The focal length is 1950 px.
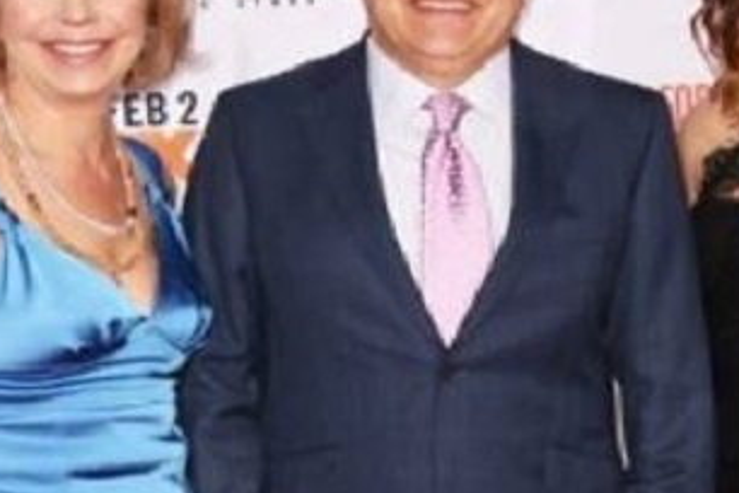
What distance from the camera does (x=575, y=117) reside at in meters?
2.19

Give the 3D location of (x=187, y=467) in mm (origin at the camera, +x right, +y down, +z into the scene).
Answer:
(-204, 247, 2187)

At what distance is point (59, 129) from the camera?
7.12ft

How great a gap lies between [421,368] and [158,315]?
0.29 m

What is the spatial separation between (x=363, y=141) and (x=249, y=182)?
0.13 m

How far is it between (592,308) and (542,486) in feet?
0.68

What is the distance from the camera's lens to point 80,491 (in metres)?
2.08

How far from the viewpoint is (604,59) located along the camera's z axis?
9.37ft

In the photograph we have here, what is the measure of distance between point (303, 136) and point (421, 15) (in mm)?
188

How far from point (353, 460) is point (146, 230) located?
1.16 feet

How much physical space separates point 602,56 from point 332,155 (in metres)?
0.81

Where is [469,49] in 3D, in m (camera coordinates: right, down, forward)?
(0.11, -0.22, 2.16)

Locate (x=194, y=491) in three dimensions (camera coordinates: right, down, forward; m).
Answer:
(-0.20, 0.27, 2.18)

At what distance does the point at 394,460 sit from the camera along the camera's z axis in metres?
2.13

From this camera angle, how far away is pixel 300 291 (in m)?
2.14

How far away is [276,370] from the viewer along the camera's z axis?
2.19 m

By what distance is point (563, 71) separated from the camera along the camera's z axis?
7.33 ft

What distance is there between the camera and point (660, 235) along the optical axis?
215 centimetres
